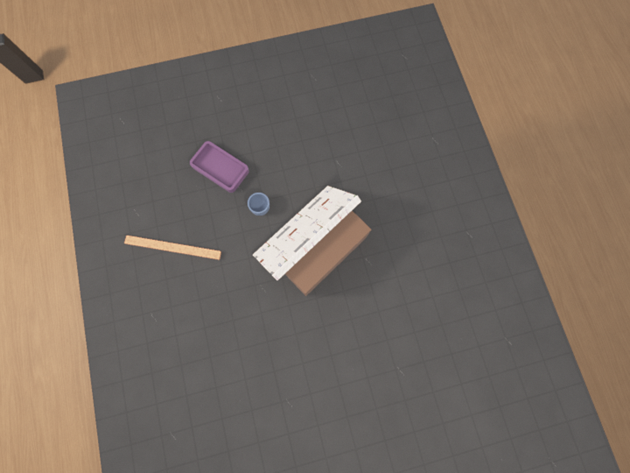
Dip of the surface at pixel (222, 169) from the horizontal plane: 0°
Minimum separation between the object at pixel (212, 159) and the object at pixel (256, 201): 3.2 centimeters
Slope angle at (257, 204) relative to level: 1°
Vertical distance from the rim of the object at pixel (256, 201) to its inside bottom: 1.4 centimeters
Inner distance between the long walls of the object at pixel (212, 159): 4.2 centimeters
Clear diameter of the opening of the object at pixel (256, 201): 2.9 centimeters
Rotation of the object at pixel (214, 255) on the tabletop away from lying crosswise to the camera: 10°
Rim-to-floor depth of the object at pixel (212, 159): 0.8 centimeters
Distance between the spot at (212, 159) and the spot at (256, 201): 10.2 centimeters
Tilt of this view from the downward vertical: 13°
